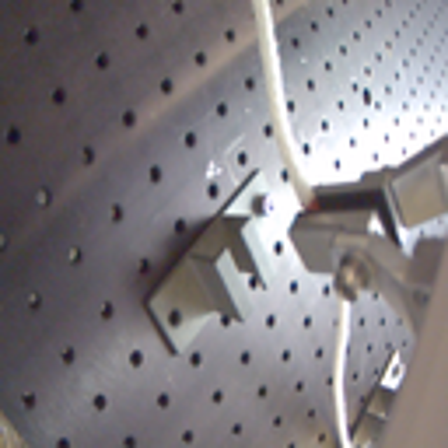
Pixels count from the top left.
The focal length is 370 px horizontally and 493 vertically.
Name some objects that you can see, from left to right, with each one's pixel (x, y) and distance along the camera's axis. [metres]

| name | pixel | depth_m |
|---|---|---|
| gray metal bracket | [208, 278] | 0.181 |
| gray metal bracket | [369, 428] | 0.284 |

